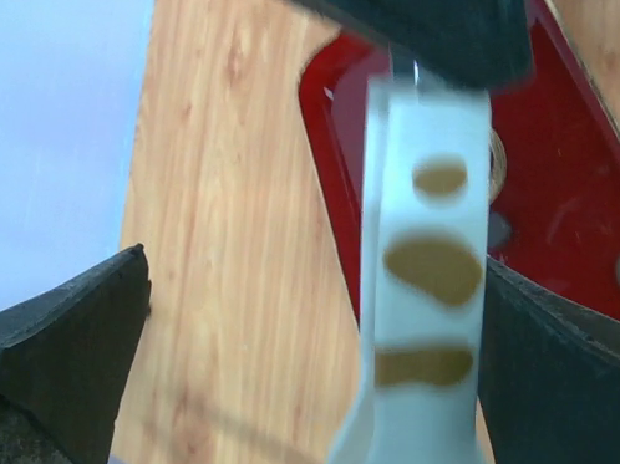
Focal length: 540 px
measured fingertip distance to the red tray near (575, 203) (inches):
6.8
